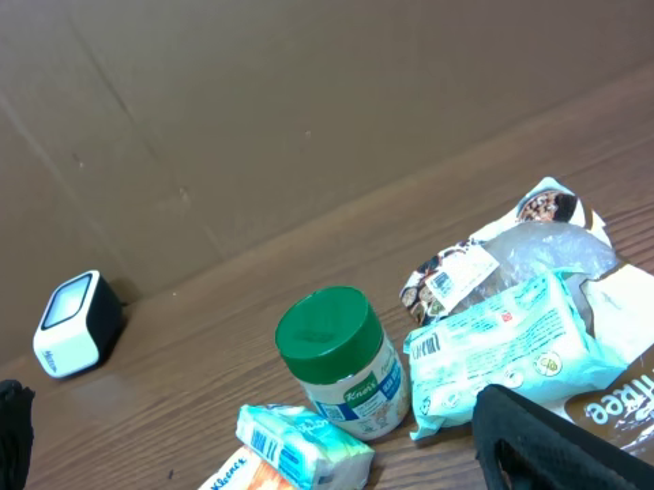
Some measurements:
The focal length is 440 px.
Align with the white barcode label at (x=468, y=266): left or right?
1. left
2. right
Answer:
2
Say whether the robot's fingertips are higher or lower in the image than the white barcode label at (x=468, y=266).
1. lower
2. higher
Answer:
1
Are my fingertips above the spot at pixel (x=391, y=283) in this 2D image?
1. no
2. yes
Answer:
1
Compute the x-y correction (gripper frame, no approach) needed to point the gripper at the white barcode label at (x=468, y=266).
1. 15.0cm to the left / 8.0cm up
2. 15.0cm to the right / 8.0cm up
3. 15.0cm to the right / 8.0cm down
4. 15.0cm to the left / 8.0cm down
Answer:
3
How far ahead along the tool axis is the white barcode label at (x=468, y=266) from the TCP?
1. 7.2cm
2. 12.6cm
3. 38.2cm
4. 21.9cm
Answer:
4
